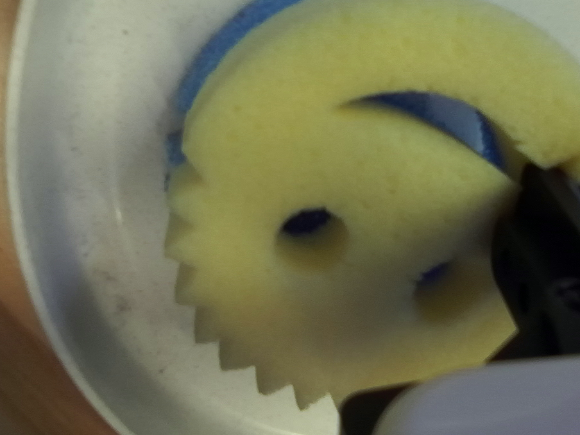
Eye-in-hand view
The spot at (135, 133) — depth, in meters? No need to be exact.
0.16
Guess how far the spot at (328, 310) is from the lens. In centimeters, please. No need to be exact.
16
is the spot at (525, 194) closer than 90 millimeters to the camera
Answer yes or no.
No
